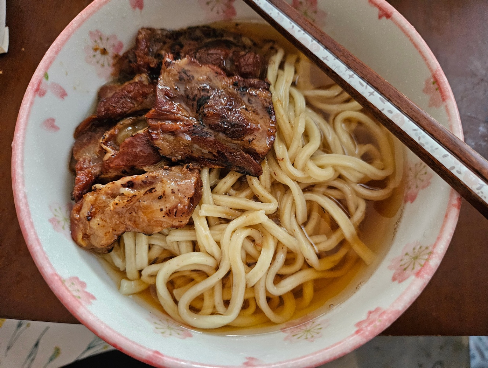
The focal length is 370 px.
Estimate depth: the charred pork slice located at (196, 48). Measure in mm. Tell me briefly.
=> Approximately 153 millimeters.
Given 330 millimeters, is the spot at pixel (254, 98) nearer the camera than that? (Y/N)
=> Y
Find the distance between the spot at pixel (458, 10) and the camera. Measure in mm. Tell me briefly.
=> Roughly 160 millimeters.
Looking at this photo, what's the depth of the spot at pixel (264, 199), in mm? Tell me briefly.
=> Close to 148 millimeters.
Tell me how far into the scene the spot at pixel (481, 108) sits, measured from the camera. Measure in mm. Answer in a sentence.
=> The depth is 151 millimeters.
